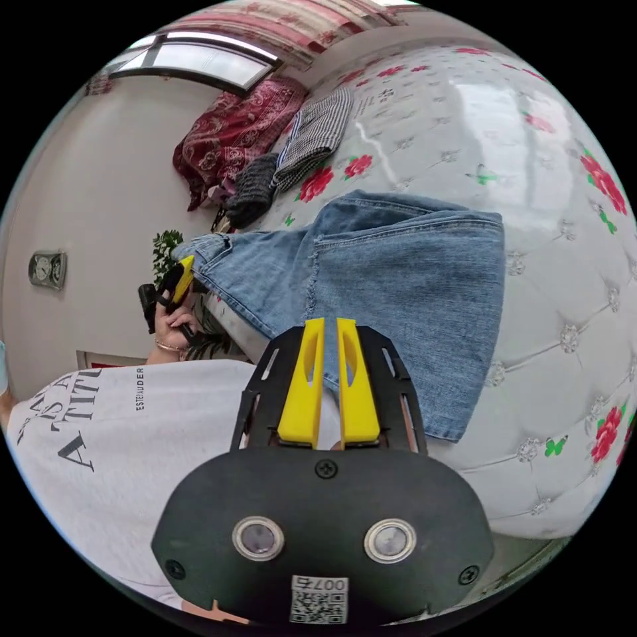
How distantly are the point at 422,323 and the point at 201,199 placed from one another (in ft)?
5.660

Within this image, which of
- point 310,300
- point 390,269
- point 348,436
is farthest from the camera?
point 310,300

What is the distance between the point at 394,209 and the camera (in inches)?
10.06

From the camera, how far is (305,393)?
0.075 meters

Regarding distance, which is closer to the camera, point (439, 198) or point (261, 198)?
point (439, 198)

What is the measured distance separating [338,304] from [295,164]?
52.3 cm

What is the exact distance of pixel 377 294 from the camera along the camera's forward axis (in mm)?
272

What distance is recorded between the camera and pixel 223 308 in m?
0.820

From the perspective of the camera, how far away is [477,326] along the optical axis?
0.167 m

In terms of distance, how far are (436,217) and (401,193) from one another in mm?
115

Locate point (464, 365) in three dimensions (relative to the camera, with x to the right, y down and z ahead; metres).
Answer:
(0.163, 0.044, 0.171)

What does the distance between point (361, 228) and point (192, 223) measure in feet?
5.127

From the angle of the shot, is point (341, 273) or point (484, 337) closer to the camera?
point (484, 337)

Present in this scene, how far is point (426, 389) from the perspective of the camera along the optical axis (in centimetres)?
19.8

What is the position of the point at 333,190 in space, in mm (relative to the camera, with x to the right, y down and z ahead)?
(34, -349, 404)

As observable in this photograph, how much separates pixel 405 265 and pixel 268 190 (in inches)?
27.05

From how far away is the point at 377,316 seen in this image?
27.1 cm

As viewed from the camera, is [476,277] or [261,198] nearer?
[476,277]

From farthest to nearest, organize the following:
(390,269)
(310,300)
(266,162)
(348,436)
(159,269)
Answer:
(159,269), (266,162), (310,300), (390,269), (348,436)

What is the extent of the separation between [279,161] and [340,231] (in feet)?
1.941

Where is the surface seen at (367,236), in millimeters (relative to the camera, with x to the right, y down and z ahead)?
(79, -151, 287)

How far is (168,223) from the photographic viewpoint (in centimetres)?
104.7

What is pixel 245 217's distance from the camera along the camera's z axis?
2.445ft
